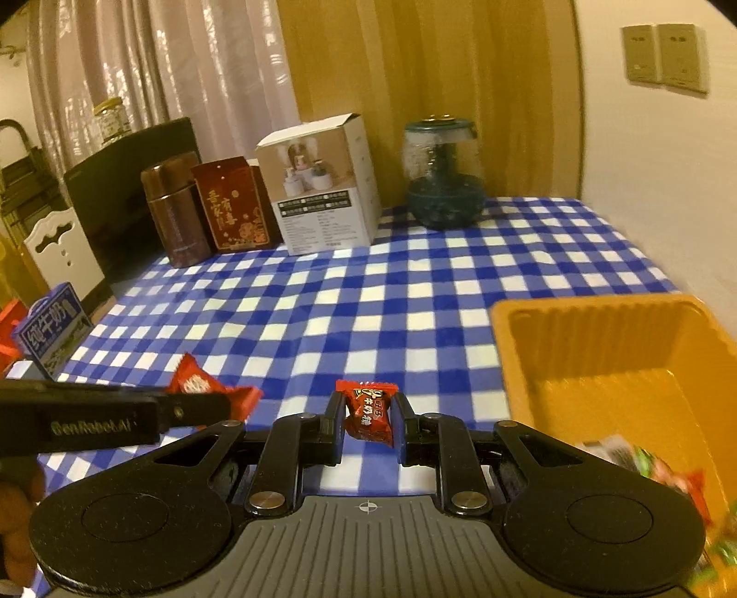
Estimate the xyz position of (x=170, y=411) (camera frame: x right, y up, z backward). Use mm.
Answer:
(-86, -41, -131)

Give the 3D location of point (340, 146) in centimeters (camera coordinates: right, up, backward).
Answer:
(-3.2, 22.2, -40.7)

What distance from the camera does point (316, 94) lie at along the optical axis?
0.48m

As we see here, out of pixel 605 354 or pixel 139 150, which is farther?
pixel 139 150

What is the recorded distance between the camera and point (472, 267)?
409 mm

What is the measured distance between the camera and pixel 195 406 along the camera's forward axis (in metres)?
0.15

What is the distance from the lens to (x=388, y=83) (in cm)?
46.6

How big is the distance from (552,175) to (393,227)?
12.74 inches

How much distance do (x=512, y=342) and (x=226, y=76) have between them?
153.5cm

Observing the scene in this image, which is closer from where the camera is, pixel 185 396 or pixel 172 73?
pixel 185 396

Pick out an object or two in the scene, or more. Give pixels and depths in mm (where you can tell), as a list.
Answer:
- blue milk carton (51, 331)
- smaller dark red wrapped candy (371, 412): 136 mm
- orange tray (599, 350): 235 mm

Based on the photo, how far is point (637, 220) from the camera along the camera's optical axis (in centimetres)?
38.1

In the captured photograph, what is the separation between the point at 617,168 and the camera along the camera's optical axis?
0.40 meters

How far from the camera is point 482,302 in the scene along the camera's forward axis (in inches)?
13.86

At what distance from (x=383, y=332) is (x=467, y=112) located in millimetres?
415

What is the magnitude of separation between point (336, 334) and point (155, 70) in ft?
5.32

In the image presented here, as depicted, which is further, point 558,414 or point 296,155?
point 296,155

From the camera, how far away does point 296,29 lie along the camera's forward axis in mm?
410
